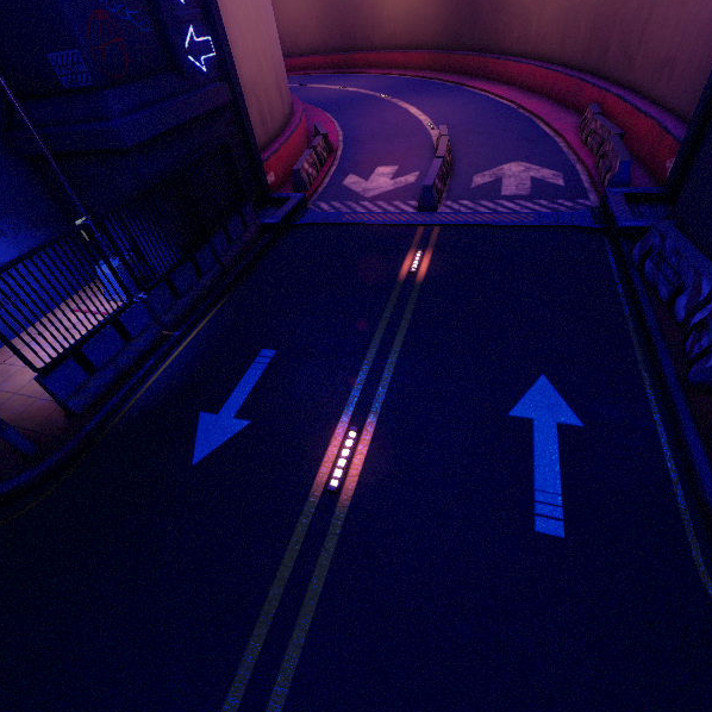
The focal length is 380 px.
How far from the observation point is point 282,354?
8.34m

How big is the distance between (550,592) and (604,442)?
2482 mm

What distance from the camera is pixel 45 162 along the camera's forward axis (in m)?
9.70

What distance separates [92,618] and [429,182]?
12.8 m

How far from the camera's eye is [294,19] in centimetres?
4056

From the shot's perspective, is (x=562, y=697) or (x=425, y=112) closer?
(x=562, y=697)

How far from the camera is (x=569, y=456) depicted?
5752 mm

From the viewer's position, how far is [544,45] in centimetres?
2099

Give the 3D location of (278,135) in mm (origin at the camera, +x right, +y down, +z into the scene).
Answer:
(-3449, -9760, 16865)

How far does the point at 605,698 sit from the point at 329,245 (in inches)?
433

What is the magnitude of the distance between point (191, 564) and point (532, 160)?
1674 cm

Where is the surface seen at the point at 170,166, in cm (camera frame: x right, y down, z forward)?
(-476, -489, 982)

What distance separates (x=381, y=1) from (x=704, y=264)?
131 feet

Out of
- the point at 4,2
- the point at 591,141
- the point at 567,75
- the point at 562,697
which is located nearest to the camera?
the point at 562,697

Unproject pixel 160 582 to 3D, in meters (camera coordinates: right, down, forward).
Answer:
(-2.68, 3.11, 5.22)

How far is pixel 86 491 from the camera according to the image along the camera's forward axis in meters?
6.45

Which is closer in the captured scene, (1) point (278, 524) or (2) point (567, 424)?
(1) point (278, 524)

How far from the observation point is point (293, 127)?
17.7 meters

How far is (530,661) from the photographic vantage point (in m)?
4.12

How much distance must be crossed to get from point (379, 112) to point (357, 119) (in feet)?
5.57

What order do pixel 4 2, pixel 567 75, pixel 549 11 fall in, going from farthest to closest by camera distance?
1. pixel 549 11
2. pixel 567 75
3. pixel 4 2

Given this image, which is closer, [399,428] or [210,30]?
[399,428]

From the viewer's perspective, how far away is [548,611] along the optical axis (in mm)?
4415
